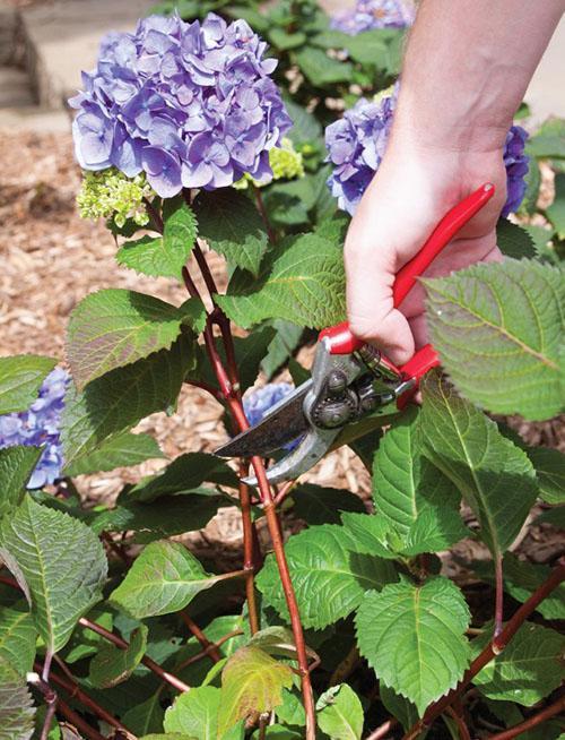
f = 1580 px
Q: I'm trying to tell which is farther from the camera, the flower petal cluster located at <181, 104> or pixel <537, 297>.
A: The flower petal cluster located at <181, 104>
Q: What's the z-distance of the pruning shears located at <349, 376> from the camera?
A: ~85.6 cm
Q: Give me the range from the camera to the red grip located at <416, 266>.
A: ~85.8 cm
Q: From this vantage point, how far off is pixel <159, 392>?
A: ~89.3 cm
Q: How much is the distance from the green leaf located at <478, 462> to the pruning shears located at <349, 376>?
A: ~8.8 cm
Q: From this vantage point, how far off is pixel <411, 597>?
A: ~84.4 cm
